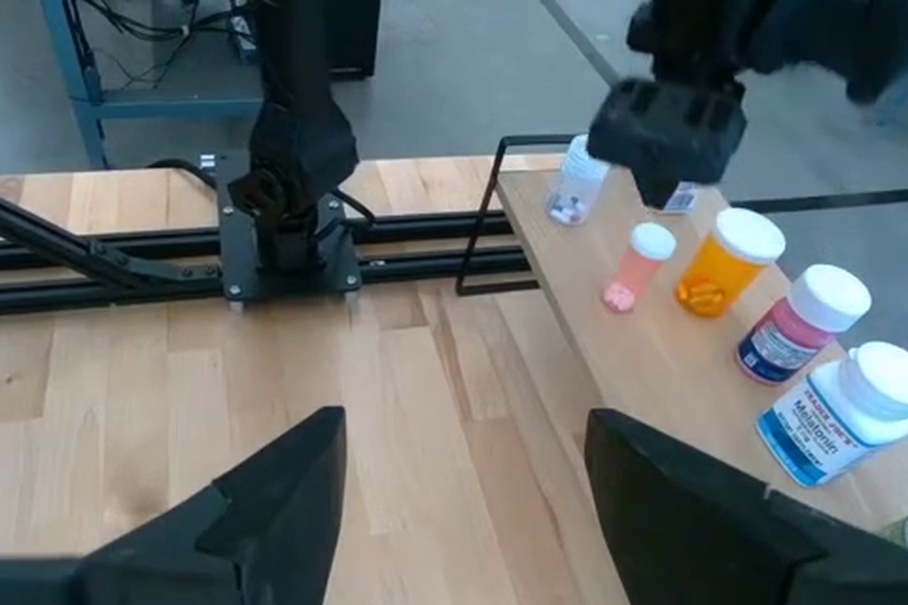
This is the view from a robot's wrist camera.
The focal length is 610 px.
If one person said the small white bottle located at column 577, row 205 is left of the white cap located at column 829, row 299 and another said the white cap located at column 829, row 299 is left of the small white bottle located at column 577, row 205, which claim would be wrong, the second claim or the first claim?
A) the second claim
B) the first claim
A
I want a half-size crop that excludes the white cap located at column 829, row 299. Which half do I discard, left or right?
A) right
B) left
A
